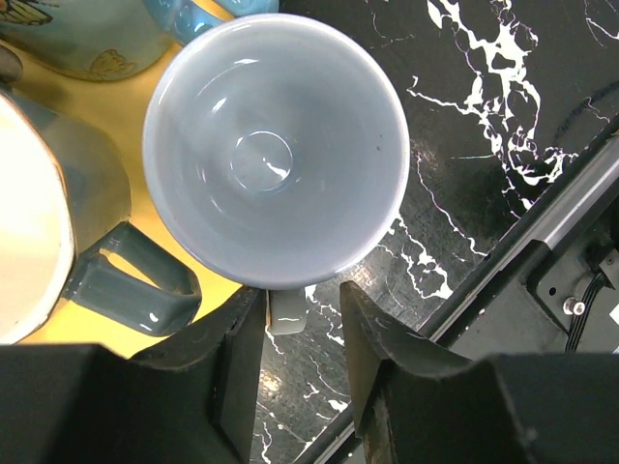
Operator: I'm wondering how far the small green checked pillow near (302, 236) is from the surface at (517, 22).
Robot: not in this picture
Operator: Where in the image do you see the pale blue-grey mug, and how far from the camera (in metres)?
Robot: (276, 145), 0.163 m
